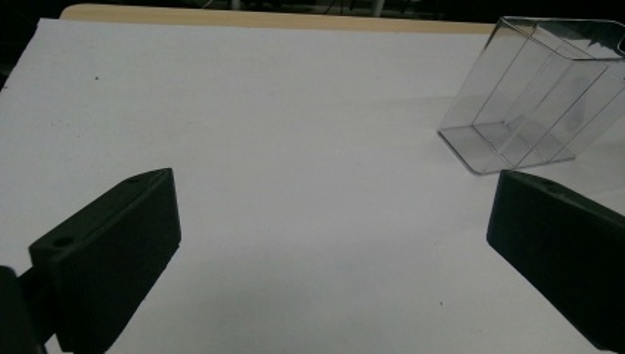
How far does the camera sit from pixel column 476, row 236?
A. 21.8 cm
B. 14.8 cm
A
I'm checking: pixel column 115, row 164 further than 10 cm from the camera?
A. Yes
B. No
A
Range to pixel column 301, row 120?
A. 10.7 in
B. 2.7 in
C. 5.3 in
A
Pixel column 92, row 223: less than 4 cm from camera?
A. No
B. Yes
A
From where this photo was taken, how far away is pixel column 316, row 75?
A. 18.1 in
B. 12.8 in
B
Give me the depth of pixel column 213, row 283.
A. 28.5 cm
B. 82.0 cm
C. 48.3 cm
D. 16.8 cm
D
